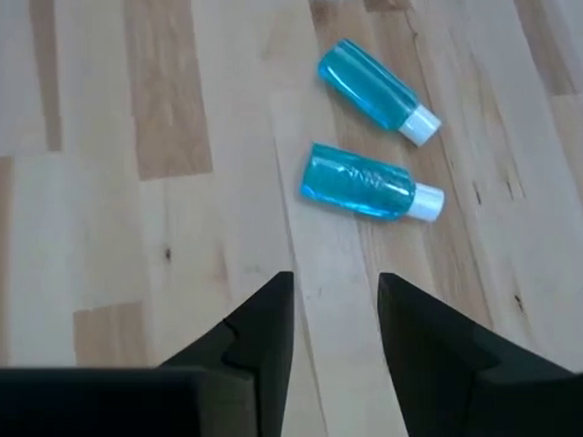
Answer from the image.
Depth reading at the point at (x=526, y=20)? Answer in cm. Return JSON. -> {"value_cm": 32.3}
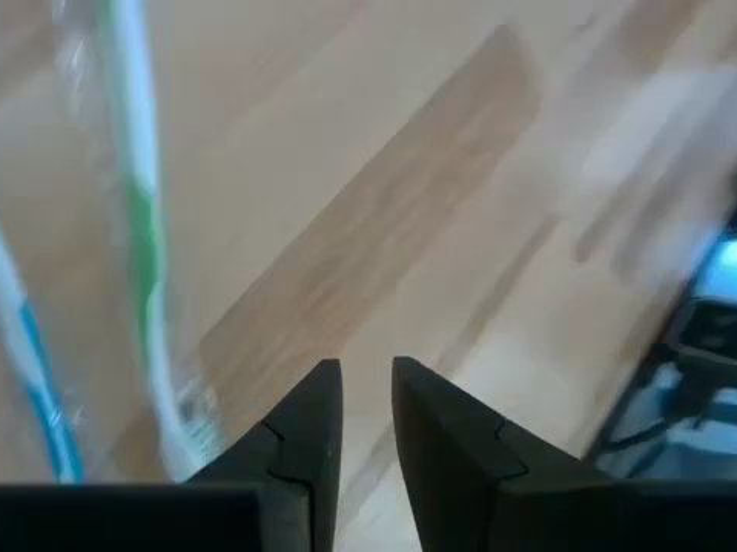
Depth reading at the point at (x=295, y=275)? Answer in cm. Return JSON. -> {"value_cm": 17.7}
